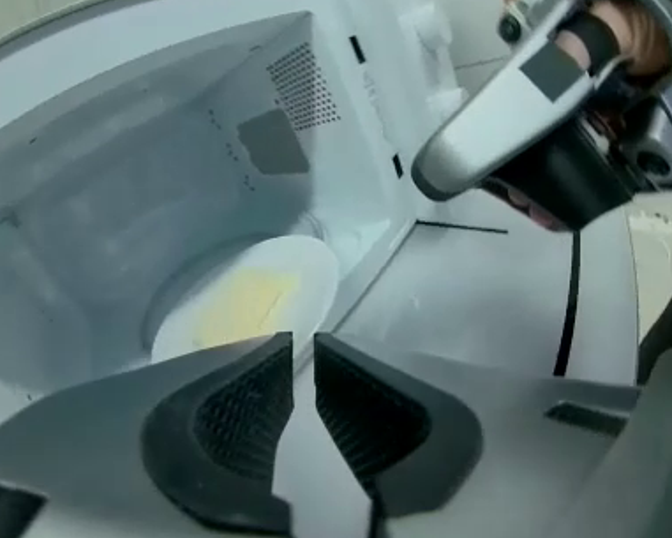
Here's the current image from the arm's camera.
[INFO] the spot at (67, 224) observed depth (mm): 223
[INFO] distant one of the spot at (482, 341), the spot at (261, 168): spot at (261, 168)
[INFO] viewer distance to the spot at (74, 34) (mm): 47
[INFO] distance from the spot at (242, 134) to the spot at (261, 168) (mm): 49
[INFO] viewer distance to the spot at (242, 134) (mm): 277
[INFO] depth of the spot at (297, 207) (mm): 307
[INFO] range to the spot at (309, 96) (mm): 182
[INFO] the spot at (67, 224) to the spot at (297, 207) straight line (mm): 285
